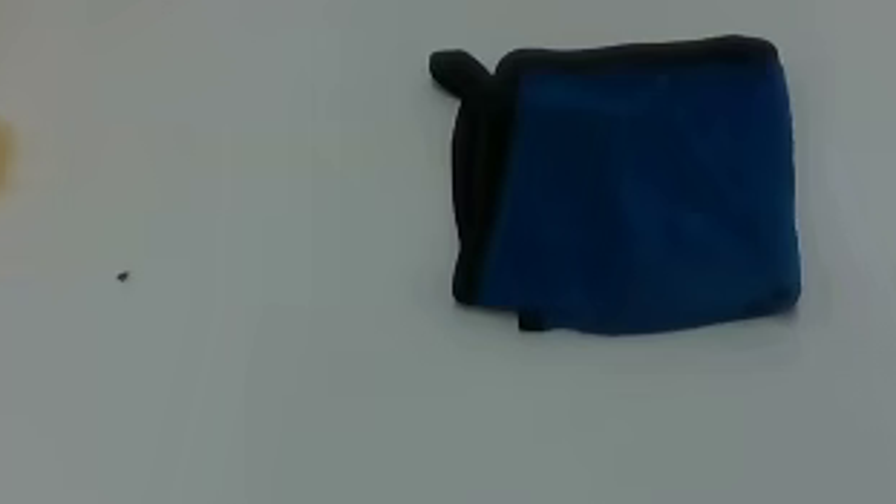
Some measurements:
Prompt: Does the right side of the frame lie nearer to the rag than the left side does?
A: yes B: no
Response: A

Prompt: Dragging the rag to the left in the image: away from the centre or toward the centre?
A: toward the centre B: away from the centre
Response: A

